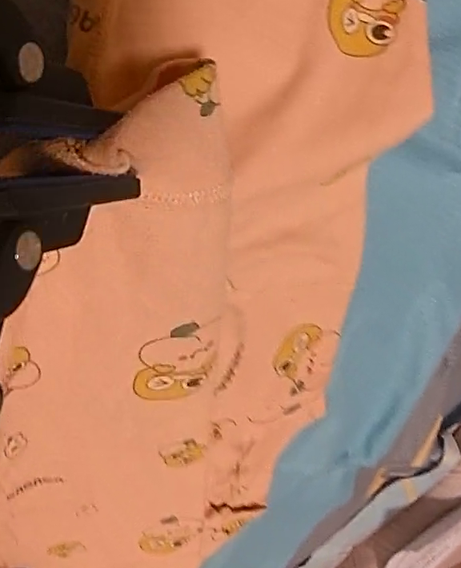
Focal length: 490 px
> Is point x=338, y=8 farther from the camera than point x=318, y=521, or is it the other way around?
point x=318, y=521
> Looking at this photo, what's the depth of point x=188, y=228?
roughly 16.2 cm
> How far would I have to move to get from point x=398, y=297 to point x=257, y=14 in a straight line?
roughly 18.5 cm
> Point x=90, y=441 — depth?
roughly 21.4 cm
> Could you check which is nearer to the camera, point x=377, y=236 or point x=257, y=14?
point x=257, y=14
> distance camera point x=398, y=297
roughly 26.9 cm
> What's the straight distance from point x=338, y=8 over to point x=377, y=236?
roughly 11.6 cm
